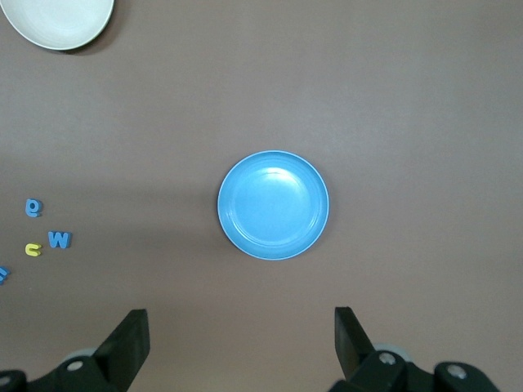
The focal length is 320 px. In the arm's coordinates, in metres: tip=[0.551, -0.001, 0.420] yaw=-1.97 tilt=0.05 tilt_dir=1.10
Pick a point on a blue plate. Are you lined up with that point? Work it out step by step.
Blue plate: pixel (273, 196)
Spot straight below the gripper: (265, 204)
Gap right in the image ≈ 0.013 m
Gap up in the image ≈ 0.014 m
Image right, in the arm's axes = (cos(yaw), sin(yaw)) = (cos(-1.97), sin(-1.97)) = (-0.389, -0.921)
Image up, in the arm's axes = (-sin(yaw), cos(yaw)) = (0.921, -0.389)
Move = gap right * image right + gap up * image up = 0.013 * (-0.389, -0.921) + 0.014 * (0.921, -0.389) = (0.008, -0.017) m
Goal = tip + move = (0.551, -0.001) + (0.008, -0.017) = (0.559, -0.018) m
Length of the move = sqrt(0.008^2 + (-0.017)^2) = 0.019 m
Lined up (within 0.02 m)? 0.019 < 0.02, so yes
